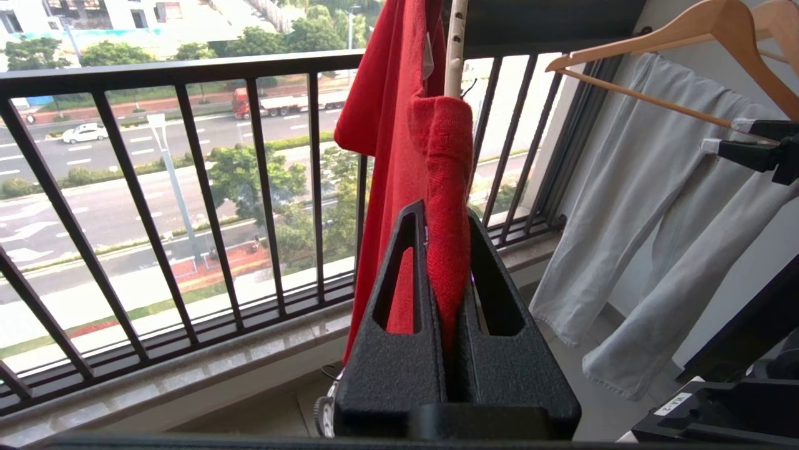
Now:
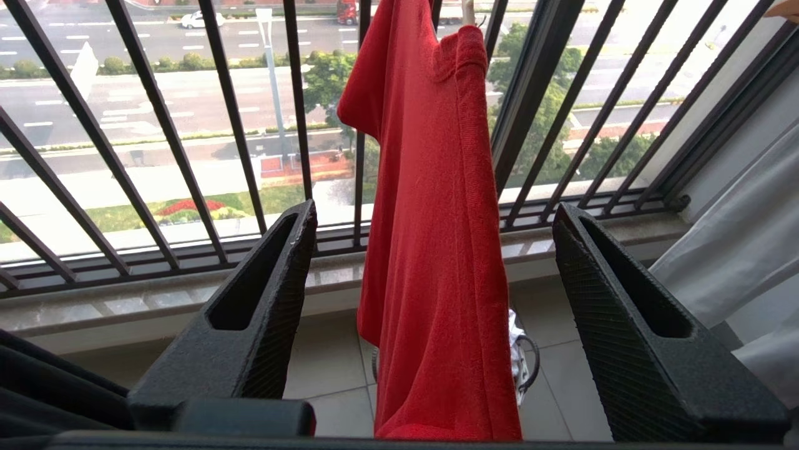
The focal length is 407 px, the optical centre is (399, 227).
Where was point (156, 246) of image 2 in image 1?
[66, 359]
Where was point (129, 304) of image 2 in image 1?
[34, 432]
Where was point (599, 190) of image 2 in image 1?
[490, 224]
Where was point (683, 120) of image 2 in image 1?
[539, 157]
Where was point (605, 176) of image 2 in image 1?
[491, 212]
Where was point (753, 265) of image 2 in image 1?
[609, 253]
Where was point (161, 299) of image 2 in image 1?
[75, 416]
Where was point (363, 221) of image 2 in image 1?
[285, 291]
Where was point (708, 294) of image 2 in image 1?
[587, 285]
